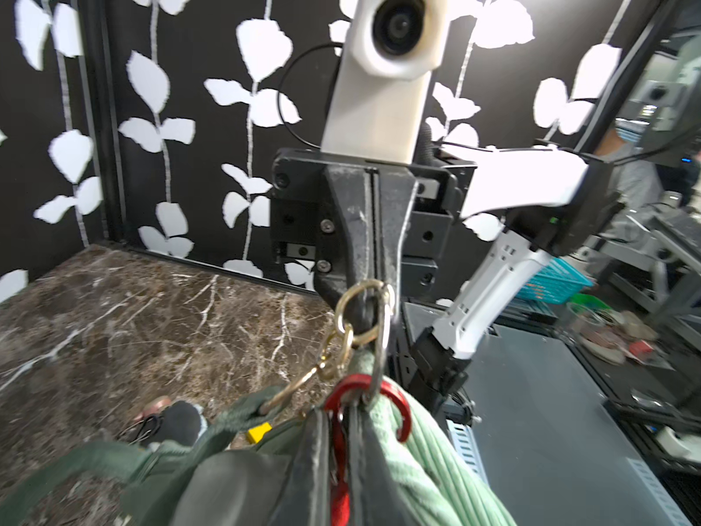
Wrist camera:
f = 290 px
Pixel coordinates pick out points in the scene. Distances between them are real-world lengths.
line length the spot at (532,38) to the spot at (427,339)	57.8 cm.
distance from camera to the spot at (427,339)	49.8 cm.
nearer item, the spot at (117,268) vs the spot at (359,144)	The spot at (359,144).
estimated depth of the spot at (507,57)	58.7 cm.
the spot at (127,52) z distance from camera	57.5 cm.
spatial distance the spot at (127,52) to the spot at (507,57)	76.8 cm.
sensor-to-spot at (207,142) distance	66.0 cm.
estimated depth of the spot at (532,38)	57.3 cm.
